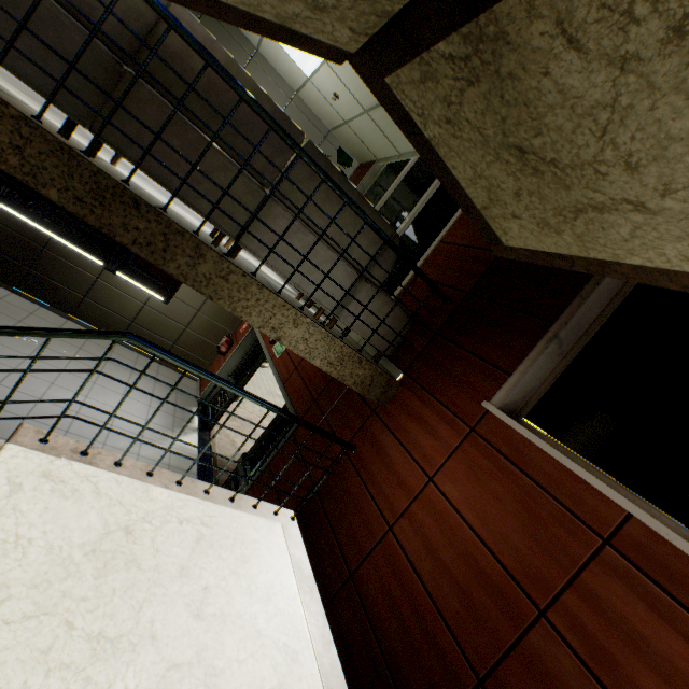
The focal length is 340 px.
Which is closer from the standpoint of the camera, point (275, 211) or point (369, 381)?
point (275, 211)

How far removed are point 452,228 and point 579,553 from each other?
3.42m

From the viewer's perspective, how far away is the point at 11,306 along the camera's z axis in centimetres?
646

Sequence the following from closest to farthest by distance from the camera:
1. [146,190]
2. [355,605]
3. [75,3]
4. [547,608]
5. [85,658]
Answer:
[85,658] → [547,608] → [75,3] → [355,605] → [146,190]

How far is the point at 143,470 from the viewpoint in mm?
2732

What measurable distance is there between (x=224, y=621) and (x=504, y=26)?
342 cm

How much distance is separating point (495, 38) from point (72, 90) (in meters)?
2.37

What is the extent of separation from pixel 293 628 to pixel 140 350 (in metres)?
7.44

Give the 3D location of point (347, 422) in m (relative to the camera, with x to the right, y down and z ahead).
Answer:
(0.03, 0.84, 3.72)

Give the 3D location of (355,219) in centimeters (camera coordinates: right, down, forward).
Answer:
(10, -109, 300)

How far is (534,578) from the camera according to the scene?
1.89 meters

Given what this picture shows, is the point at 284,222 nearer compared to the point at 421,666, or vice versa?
the point at 421,666

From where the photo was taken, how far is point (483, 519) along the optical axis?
7.30ft

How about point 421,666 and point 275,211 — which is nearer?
point 421,666

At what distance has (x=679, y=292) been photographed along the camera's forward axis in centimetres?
224

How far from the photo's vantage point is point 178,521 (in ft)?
8.33

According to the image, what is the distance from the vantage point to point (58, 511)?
2.04 meters

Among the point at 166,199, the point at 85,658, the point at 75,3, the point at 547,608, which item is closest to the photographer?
the point at 85,658

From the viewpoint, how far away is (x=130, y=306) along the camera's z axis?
7.71 m

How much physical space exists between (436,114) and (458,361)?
1.87m

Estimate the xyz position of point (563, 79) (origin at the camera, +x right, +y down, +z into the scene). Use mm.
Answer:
(927, -1122, 1457)

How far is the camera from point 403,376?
346 cm

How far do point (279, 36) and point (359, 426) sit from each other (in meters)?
3.12
